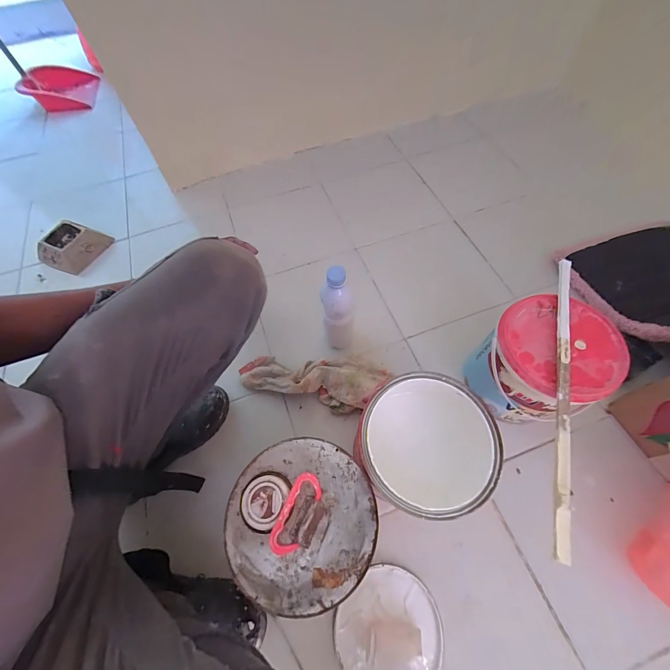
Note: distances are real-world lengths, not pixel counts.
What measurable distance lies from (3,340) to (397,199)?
0.969 meters

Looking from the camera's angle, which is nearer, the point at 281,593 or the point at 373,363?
the point at 281,593

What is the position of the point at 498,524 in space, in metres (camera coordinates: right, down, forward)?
(0.283, 0.328, 0.526)

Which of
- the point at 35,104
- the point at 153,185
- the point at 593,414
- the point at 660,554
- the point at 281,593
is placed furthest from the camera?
the point at 35,104

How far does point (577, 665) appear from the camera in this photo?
44.2 centimetres

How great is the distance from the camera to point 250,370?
0.668 meters

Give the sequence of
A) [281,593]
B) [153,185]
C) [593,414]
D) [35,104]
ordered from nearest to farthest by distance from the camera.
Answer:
[281,593]
[593,414]
[153,185]
[35,104]

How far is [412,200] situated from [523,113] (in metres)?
0.560

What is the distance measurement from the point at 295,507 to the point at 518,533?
1.484 ft

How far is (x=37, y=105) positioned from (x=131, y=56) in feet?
3.740

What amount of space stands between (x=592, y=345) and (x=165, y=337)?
60.5 cm

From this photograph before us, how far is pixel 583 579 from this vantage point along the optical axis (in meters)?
0.496

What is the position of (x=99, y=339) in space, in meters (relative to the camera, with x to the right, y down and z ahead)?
(-0.251, 0.005, 0.325)

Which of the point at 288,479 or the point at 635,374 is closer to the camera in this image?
the point at 288,479

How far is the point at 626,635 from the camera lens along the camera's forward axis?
17.89 inches

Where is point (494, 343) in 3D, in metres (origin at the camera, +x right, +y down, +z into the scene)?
(0.267, 0.014, 0.509)

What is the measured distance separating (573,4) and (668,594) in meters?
1.271

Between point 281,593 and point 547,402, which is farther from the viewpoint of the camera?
point 547,402

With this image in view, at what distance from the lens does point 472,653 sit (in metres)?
0.460

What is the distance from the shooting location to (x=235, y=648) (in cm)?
28.1

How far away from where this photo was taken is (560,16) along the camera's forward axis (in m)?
0.791

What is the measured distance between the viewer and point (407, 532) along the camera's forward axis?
1.723 feet

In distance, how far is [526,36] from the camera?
84.3 cm
